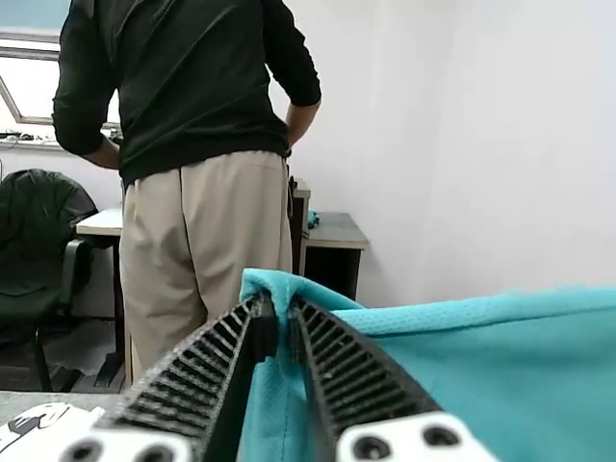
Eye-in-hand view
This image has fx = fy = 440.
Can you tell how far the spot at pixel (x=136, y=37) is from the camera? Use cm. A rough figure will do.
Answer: The camera is 79 centimetres from the spot at pixel (x=136, y=37).
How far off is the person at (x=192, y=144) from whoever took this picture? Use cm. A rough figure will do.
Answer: 82 centimetres or so.
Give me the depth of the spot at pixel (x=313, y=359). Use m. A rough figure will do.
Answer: 0.10 metres, roughly.
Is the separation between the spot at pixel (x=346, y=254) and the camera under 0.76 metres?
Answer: no
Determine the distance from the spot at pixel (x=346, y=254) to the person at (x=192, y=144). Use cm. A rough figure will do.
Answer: My estimate is 111 centimetres.
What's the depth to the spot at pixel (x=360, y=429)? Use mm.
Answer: About 74 millimetres.
